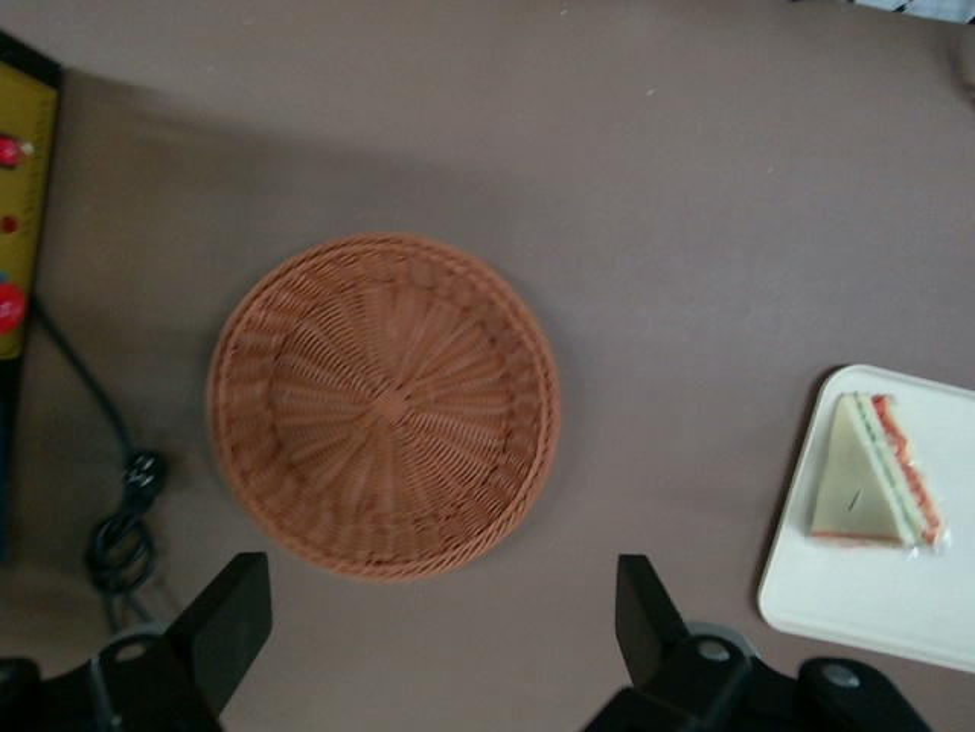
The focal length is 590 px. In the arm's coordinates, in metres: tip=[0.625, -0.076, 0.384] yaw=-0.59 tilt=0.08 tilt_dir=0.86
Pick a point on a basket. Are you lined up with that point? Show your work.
Basket: pixel (384, 392)
Going straight down, the gripper lands at: (472, 396)
Gap right in the image ≈ -0.079 m
Gap up in the image ≈ 0.003 m
Image right, in the arm's axes = (cos(yaw), sin(yaw)) = (cos(-0.59), sin(-0.59)) = (0.831, -0.556)
Image up, in the arm's axes = (-sin(yaw), cos(yaw)) = (0.556, 0.831)
Move = gap right · image right + gap up · image up = -0.079 · (0.831, -0.556) + 0.003 · (0.556, 0.831) = (-0.064, 0.046) m
New position = tip + move = (0.625, -0.076) + (-0.064, 0.046) = (0.561, -0.030) m
Length of the move = √((-0.064)² + 0.046²) = 0.079 m
Lined up (within 0.02 m)? 0.079 ≥ 0.02, so no
